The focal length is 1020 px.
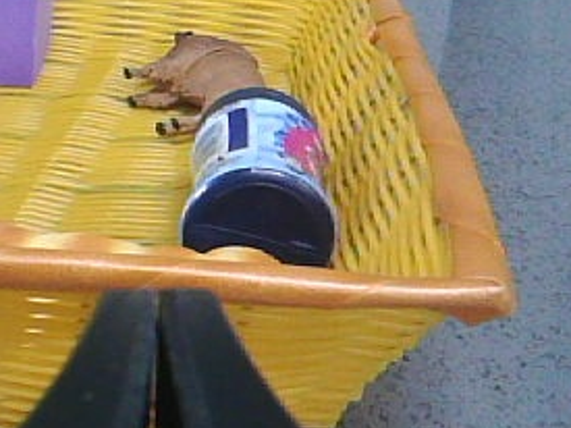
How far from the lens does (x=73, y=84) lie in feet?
1.63

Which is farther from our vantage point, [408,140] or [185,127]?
[185,127]

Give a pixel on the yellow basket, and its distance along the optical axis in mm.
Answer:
(19, 314), 229 mm

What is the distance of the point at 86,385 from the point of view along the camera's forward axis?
0.09 m

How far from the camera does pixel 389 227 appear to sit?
0.30m

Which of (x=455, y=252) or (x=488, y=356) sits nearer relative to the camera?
(x=455, y=252)

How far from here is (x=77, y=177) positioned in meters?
0.41

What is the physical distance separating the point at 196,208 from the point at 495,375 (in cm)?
10.3

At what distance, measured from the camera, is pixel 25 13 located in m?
0.47

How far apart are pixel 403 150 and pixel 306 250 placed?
4.4cm

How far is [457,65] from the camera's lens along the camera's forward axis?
1.875 ft

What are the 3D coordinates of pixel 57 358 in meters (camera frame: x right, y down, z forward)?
(-0.053, 0.034, 0.239)

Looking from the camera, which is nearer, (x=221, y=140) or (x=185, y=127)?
(x=221, y=140)

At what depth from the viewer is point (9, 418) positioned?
0.26 m

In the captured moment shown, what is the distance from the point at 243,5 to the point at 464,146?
0.29 meters

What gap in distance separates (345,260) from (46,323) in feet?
0.39

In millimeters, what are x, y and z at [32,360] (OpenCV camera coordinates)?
(-60, 35, 240)

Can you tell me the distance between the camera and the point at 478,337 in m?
0.34
